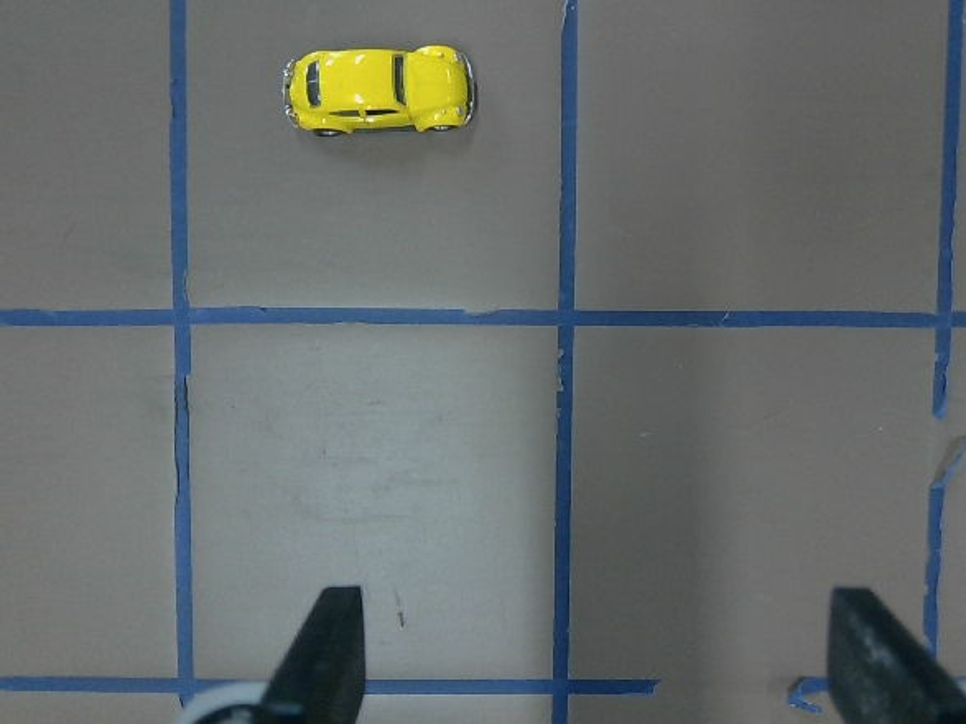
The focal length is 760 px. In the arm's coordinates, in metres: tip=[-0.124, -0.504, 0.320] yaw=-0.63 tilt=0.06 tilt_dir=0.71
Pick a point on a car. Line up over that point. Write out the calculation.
Car: at (338, 91)
Spot straight below the gripper: (543, 400)
Gap right in the picture ≈ -0.117 m
Gap up in the picture ≈ 0.186 m
Picture right, in the arm's axes = (cos(yaw), sin(yaw)) = (cos(-0.63), sin(-0.63)) = (0.808, -0.589)
Picture up, in the arm's axes = (-sin(yaw), cos(yaw)) = (0.589, 0.808)
Move = gap right × picture right + gap up × picture up = -0.117 × (0.808, -0.589) + 0.186 × (0.589, 0.808) = (0.015, 0.219) m
Target = tip + move = (-0.124, -0.504) + (0.015, 0.219) = (-0.109, -0.285) m
Distance to move = √(0.015² + 0.219²) = 0.220 m
Lined up before the move (within 0.02 m)? 0.220 ≥ 0.02, so no
